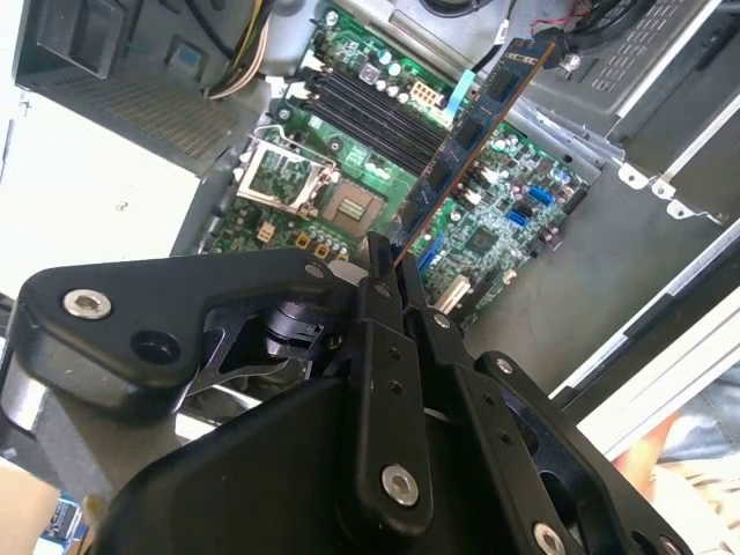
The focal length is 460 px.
With the surface at (312,473) set to zero depth, the ram at pixel (475,128) sits at 7.3 cm.
Of the surface at (204,24) and the surface at (242,199), the one farther from the camera is the surface at (242,199).
The camera's distance to the surface at (312,319) comes out to 11.0 cm.
The surface at (442,182) lies at a distance from the ram at pixel (475,128) of about 1.9 cm.
Straight-line distance, the surface at (390,335) to the surface at (204,24): 30.8 cm.
The surface at (334,130) lies at roughly 34.3 cm from the camera.
As the crow flies, the surface at (312,473) to the surface at (312,319) is 4.8 cm.
Looking at the surface at (442,182) and the surface at (390,335), the camera sits closer to the surface at (390,335).
